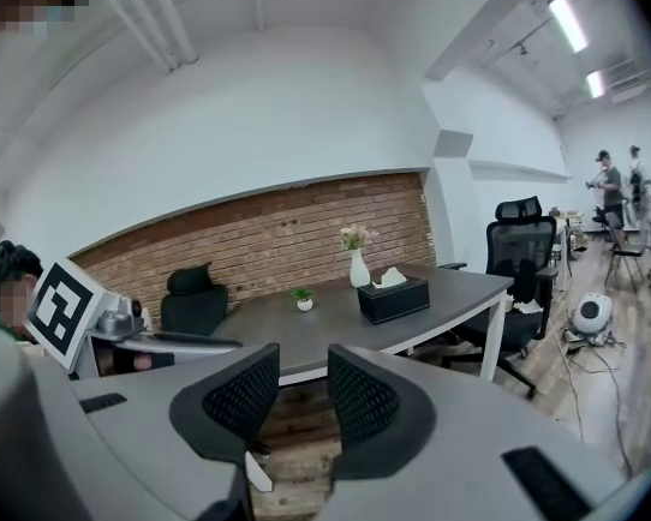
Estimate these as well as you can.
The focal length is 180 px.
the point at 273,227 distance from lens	114 centimetres.
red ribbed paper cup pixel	Red ribbed paper cup not visible.
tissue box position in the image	394,300
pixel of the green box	Green box not visible.
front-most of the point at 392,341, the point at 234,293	The point at 392,341.
